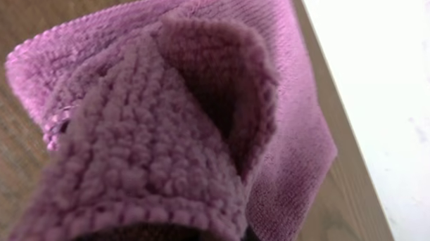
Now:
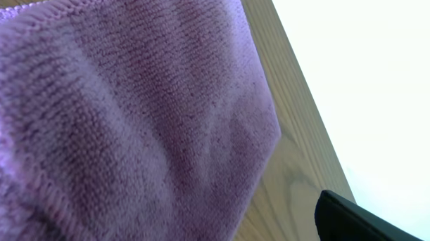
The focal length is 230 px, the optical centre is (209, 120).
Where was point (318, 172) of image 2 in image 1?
[359, 219]
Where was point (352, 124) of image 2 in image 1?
[400, 166]
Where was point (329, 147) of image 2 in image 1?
[371, 191]
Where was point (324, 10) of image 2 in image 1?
[371, 40]
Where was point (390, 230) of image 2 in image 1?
on the gripper
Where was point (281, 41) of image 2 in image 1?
[323, 69]
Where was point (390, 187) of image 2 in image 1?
out of view
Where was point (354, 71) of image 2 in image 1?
[404, 106]
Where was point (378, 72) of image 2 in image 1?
out of view
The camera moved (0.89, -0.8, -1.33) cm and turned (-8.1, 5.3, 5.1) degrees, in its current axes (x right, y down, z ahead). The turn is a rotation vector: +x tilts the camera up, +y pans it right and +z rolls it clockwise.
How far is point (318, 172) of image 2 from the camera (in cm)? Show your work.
In image 1: (359, 219)
Lens distortion: small
Corrected for the turn = (359, 219) rotated by (8.1, -5.3, -5.1) degrees = (331, 167)
Shift in x = 331 − 318 = 13 px
Pixels from centre = 331 − 209 = 122 px
Depth = (focal length × move right − pixels from centre × move ahead) ÷ shift = (230 × 0.89 − 122 × (-1.33)) ÷ 13 = (204.7 − (-162.26)) ÷ 13 = 366.96 ÷ 13 = 28.2 cm
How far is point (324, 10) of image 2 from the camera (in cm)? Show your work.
In image 1: (371, 40)
Lens distortion: small
Corrected for the turn = (371, 40) rotated by (8.1, -5.3, -5.1) degrees = (341, -6)
Shift in x = 341 − 324 = 17 px
Pixels from centre = 341 − 209 = 132 px
Depth = (focal length × move right − pixels from centre × move ahead) ÷ shift = (230 × 0.89 − 132 × (-1.33)) ÷ 17 = (204.7 − (-175.56)) ÷ 17 = 380.26 ÷ 17 = 22.4 cm
